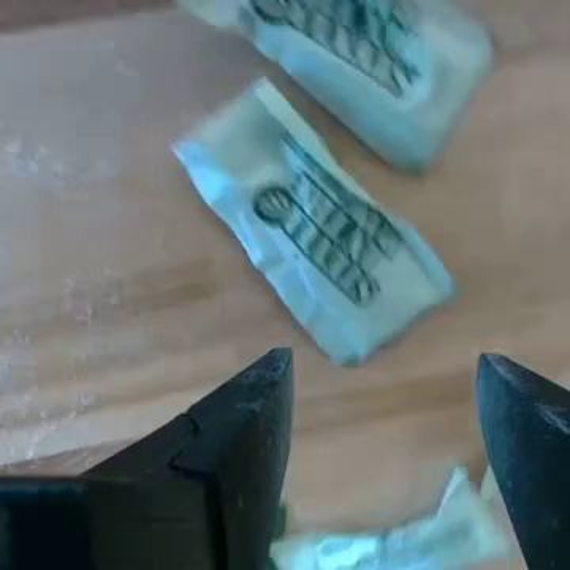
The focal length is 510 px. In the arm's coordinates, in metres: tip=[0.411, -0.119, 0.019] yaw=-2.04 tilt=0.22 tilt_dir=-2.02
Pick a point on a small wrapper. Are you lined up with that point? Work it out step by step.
Small wrapper: pixel (350, 266)
Where the gripper would land: (377, 353)
Offset right in the image ≈ -0.007 m
Offset up in the image ≈ 0.022 m
Image right, in the arm's axes = (cos(yaw), sin(yaw)) = (cos(-2.04), sin(-2.04)) = (-0.452, -0.892)
Image up, in the arm's axes = (-sin(yaw), cos(yaw)) = (0.892, -0.452)
Move = offset right * image right + offset up * image up = -0.007 * (-0.452, -0.892) + 0.022 * (0.892, -0.452) = (0.023, -0.004) m
Goal = tip + move = (0.411, -0.119) + (0.023, -0.004) = (0.434, -0.123) m
Length of the move = sqrt(0.023^2 + (-0.004)^2) = 0.023 m
Lined up (within 0.02 m)? 0.023 >= 0.02, so no
